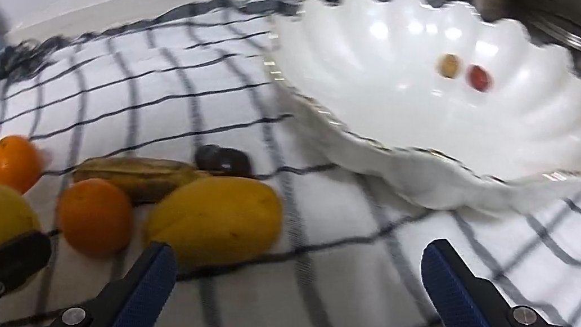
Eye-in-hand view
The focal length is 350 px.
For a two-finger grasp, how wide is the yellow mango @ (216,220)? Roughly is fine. The width of the yellow mango @ (216,220) is 45 millimeters.
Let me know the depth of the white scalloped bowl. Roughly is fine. Seen from the camera, the white scalloped bowl lies at a depth of 321 millimeters.
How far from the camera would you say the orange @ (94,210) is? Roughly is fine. The picture puts the orange @ (94,210) at a depth of 158 millimeters.
